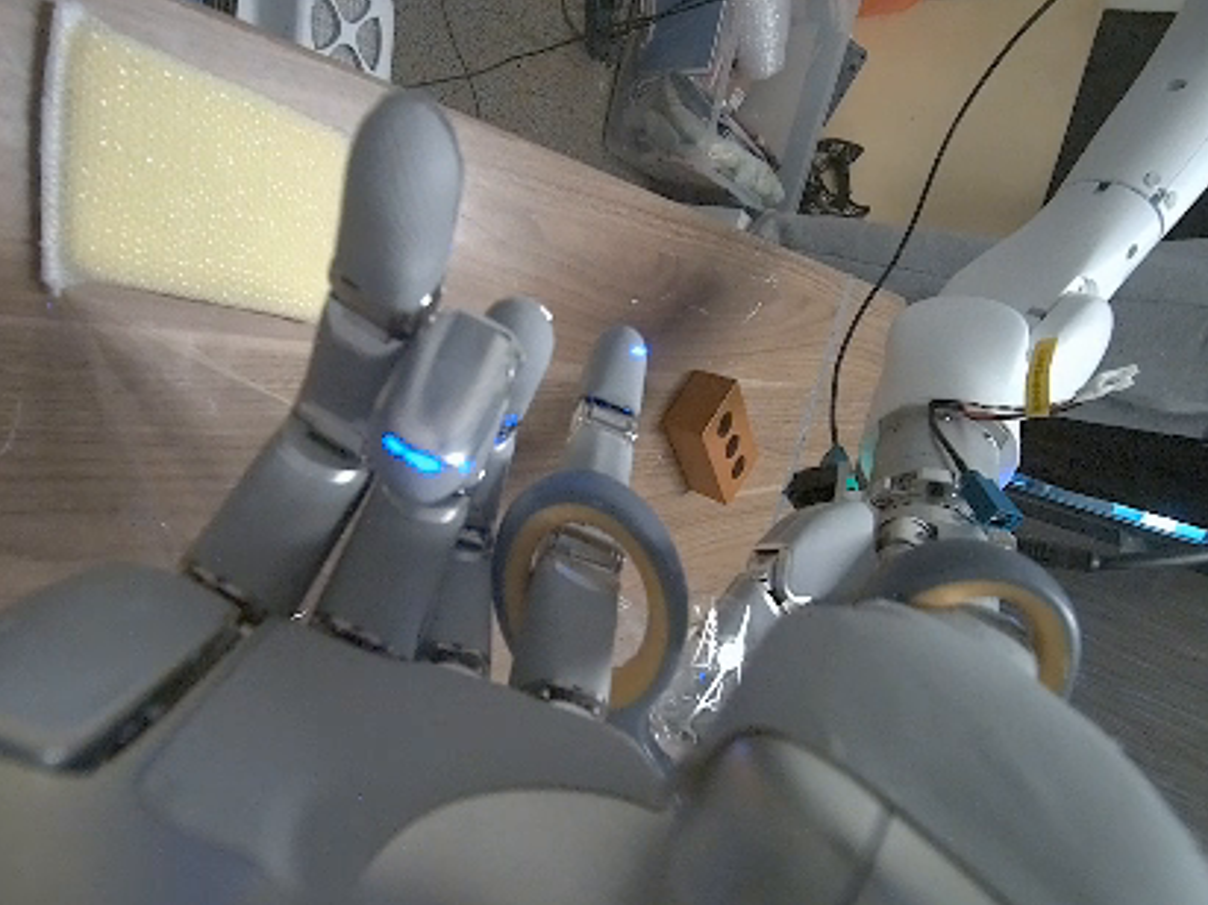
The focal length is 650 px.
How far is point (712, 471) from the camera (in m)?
0.545
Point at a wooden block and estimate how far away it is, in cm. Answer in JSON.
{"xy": [703, 418], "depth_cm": 51.5}
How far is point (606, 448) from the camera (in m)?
0.130
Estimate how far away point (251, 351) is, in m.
0.285
